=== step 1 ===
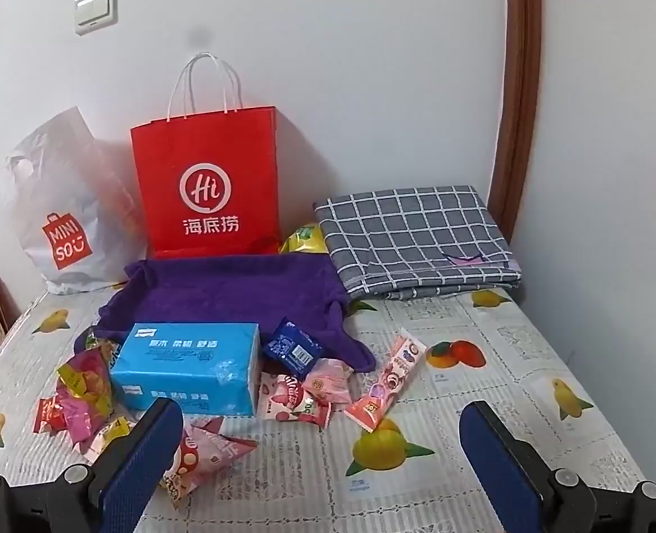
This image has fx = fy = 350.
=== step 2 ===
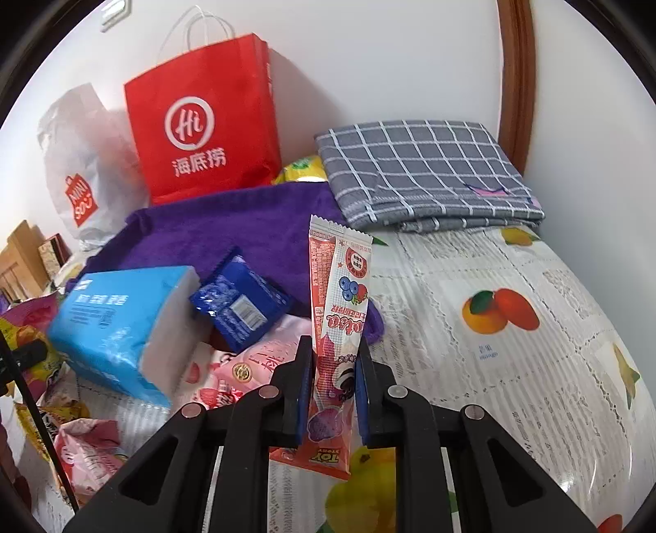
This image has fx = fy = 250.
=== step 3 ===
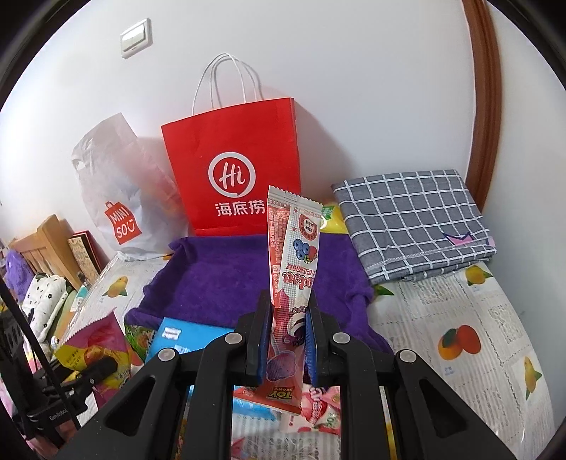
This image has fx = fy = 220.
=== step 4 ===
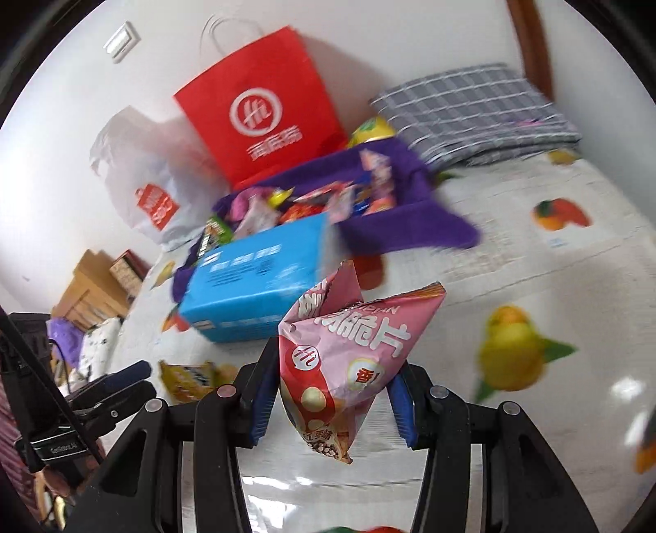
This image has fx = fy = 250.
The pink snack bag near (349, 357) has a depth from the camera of 8.3 centimeters.
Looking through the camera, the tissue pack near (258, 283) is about 18.6 centimeters away.
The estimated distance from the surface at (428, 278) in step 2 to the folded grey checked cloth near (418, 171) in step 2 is 19.4 centimeters.
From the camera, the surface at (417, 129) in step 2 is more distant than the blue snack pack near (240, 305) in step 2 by 21.1 centimeters.
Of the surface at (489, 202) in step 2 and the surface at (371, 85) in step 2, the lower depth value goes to the surface at (489, 202) in step 2.
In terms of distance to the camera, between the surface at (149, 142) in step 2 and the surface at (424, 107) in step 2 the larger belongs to the surface at (424, 107) in step 2.
